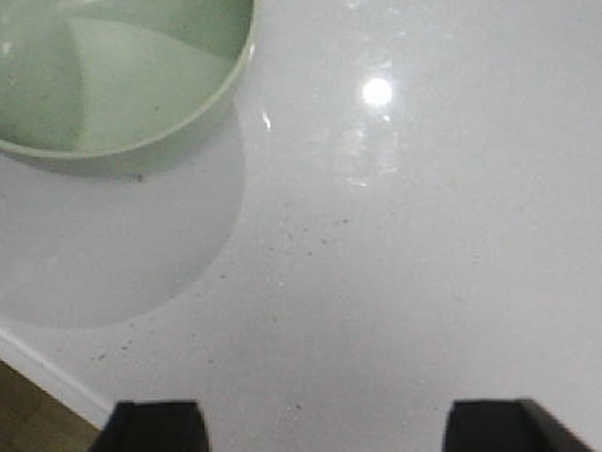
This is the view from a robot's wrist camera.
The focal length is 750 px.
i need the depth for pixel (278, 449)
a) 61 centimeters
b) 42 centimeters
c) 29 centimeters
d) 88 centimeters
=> c
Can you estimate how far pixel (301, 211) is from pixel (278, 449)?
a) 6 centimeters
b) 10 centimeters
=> b
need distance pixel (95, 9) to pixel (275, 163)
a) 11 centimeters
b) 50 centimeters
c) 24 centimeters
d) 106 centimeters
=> a
